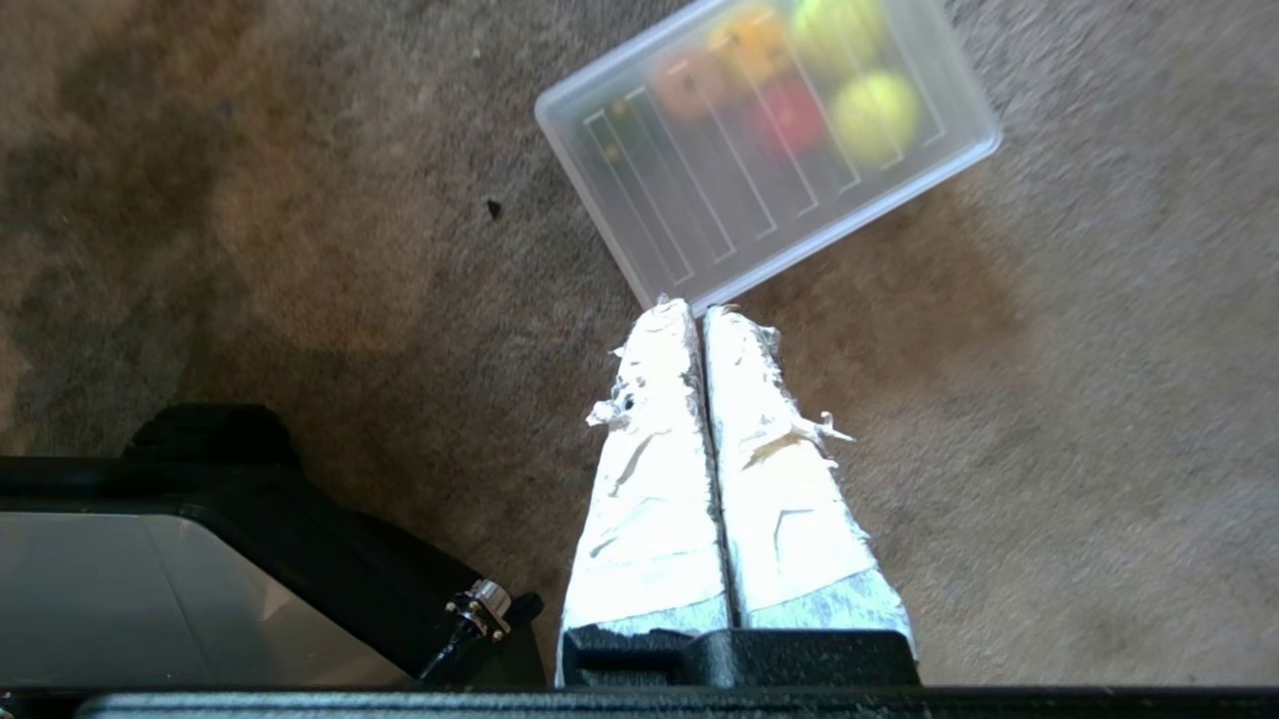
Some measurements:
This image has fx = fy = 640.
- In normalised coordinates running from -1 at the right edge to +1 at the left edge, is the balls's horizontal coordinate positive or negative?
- negative
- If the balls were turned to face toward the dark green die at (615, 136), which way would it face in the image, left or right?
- left
